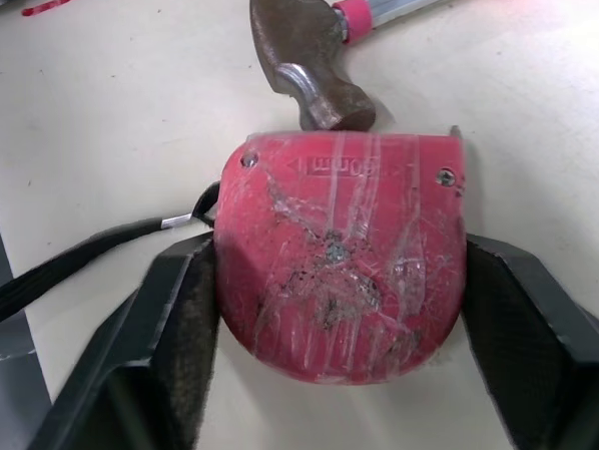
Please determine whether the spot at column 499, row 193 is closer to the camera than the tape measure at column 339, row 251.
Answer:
nope
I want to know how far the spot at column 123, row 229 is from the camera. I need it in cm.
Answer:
11.0 cm
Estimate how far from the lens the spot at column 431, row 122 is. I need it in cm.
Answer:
11.9 cm
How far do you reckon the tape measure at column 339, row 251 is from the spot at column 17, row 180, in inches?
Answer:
3.9 in
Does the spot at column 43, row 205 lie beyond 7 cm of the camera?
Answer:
yep
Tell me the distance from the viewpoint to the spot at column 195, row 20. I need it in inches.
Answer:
5.3 in
